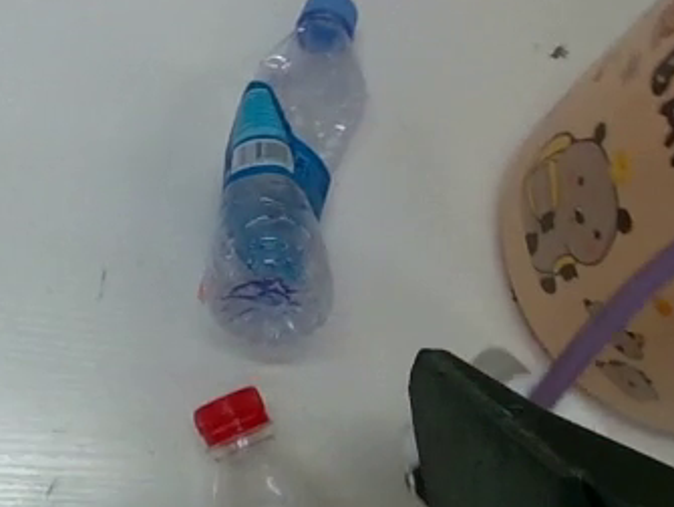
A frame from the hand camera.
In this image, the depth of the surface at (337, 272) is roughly 42.9 centimetres.
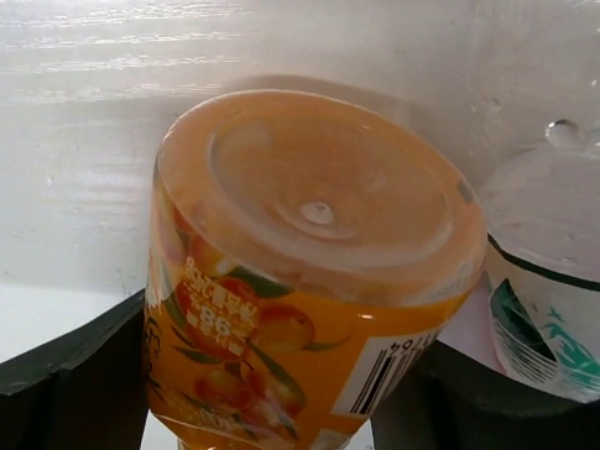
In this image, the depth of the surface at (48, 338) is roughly 15.8 centimetres.
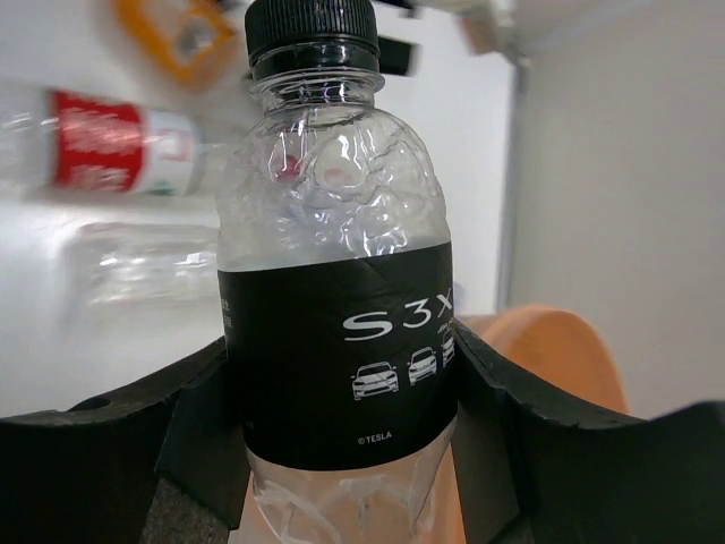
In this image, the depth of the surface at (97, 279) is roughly 32.3 centimetres.
